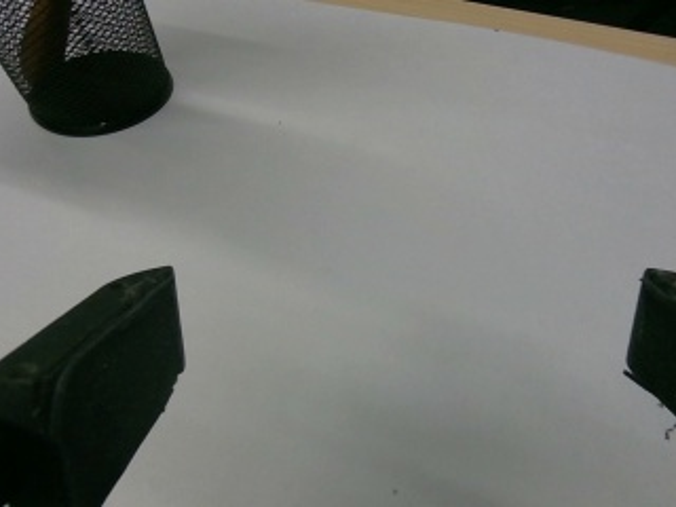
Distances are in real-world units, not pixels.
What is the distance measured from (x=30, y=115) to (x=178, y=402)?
8.40 inches

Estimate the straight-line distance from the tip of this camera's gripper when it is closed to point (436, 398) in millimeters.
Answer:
77

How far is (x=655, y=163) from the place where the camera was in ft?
0.789

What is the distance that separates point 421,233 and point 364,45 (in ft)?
0.572

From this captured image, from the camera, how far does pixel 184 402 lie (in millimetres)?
171

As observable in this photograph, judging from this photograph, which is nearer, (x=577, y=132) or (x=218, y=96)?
(x=577, y=132)

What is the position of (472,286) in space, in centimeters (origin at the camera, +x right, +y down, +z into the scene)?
(5.9, 1.4, 19.8)

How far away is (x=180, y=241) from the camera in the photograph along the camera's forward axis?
21.8 cm

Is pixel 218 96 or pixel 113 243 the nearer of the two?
pixel 113 243

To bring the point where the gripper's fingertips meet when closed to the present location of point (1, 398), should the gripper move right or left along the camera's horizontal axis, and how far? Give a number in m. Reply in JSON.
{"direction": "left", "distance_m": 0.054}

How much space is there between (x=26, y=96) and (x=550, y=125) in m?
0.297

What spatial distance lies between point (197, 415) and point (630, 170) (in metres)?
0.243

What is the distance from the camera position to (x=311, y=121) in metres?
0.271

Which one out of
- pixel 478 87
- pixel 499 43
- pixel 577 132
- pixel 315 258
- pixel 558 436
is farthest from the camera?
pixel 499 43

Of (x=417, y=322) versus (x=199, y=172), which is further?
(x=199, y=172)

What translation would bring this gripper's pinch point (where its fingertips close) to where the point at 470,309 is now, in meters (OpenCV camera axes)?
(0.041, 0.017, 0.079)

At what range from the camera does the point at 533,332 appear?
183mm

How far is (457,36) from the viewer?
1.068 ft

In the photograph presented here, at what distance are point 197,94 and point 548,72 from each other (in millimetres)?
228

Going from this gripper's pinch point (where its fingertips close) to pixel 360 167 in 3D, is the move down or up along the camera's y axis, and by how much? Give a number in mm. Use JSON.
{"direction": "up", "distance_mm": 52}

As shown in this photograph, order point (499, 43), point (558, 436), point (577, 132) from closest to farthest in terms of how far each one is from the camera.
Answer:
1. point (558, 436)
2. point (577, 132)
3. point (499, 43)

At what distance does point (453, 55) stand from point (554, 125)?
3.57 inches

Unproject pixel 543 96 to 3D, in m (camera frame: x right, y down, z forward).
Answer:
(0.129, -0.099, 0.280)

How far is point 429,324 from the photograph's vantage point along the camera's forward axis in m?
0.187

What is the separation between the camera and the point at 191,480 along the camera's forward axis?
6.11 inches

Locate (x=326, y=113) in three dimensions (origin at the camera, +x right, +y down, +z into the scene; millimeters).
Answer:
(-6, -84, 275)

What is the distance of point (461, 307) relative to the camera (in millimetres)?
191
